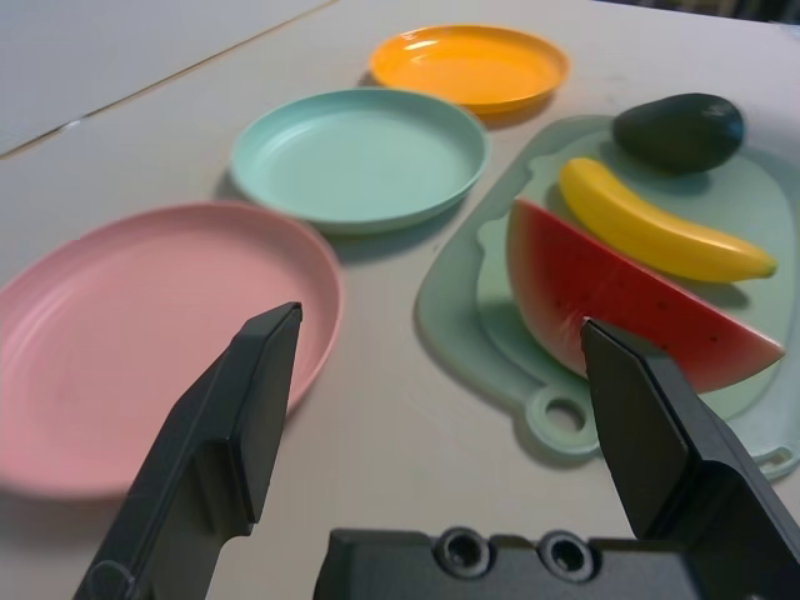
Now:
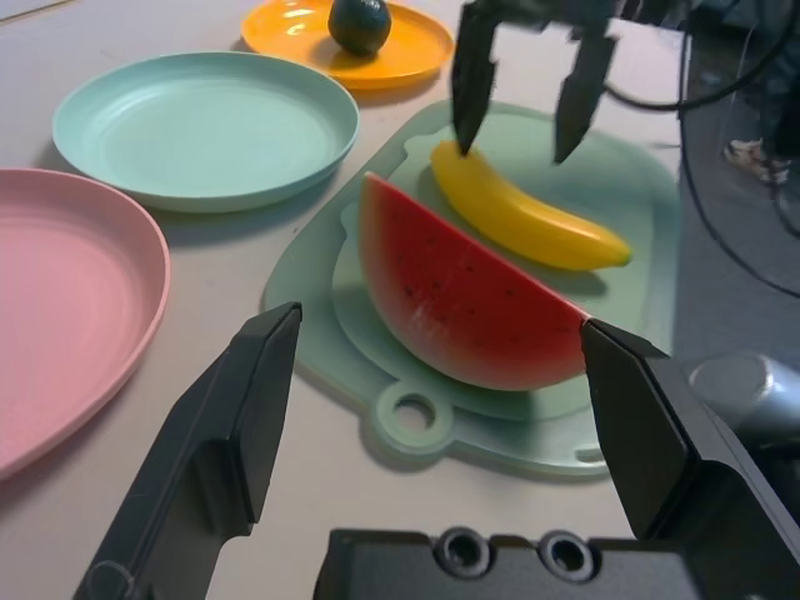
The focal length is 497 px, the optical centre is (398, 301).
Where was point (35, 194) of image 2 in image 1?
[224, 222]
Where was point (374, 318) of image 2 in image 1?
[518, 328]
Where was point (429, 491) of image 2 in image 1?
[583, 488]
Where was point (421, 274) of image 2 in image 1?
[570, 288]
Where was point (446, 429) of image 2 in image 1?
[597, 431]
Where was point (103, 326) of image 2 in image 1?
hidden
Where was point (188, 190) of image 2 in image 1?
[340, 214]
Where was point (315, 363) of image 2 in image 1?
[468, 368]
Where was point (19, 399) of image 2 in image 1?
hidden
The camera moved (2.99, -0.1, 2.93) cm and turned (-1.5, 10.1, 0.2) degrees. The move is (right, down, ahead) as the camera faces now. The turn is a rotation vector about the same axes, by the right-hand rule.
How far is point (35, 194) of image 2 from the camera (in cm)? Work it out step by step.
In image 1: (224, 222)
Lens distortion: small
Corrected for the turn = (224, 222) rotated by (1.5, -10.1, -0.2) degrees = (117, 202)
Disparity in x = 117 - 35 = 82 px
Pixels from centre = 117 - 398 = -281 px
Depth = (focal length * move right - pixels from centre * move ahead) / disparity = (497 * 2.99 - (-281) * 2.93) / 82 = (1486.03 - (-823.33)) / 82 = 2309.36 / 82 = 28.2 cm
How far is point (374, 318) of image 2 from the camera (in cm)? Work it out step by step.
In image 1: (518, 328)
Lens distortion: small
Corrected for the turn = (518, 328) rotated by (1.5, -10.1, -0.2) degrees = (428, 314)
Disparity in x = 428 - 374 = 54 px
Pixels from centre = 428 - 398 = 30 px
Depth = (focal length * move right - pixels from centre * move ahead) / disparity = (497 * 2.99 - 30 * 2.93) / 54 = (1486.03 - 87.9) / 54 = 1398.13 / 54 = 25.9 cm
